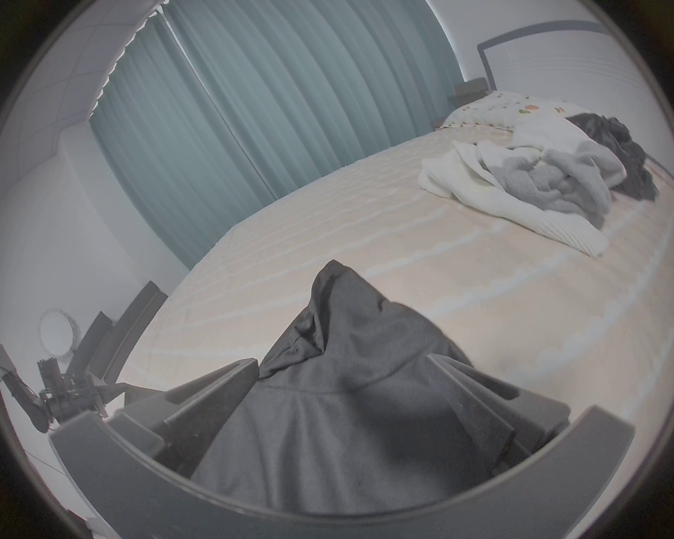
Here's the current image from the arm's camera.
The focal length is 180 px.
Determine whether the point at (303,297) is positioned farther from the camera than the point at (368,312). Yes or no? yes
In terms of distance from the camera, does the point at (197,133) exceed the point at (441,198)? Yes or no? yes
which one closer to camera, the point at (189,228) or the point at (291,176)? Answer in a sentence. It looks like the point at (291,176) is nearer.
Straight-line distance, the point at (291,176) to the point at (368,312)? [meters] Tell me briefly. Around 1.433 m.
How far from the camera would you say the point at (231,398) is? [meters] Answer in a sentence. I'd say 0.060 m.
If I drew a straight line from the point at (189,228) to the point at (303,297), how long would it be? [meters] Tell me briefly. Close to 2.143 m.
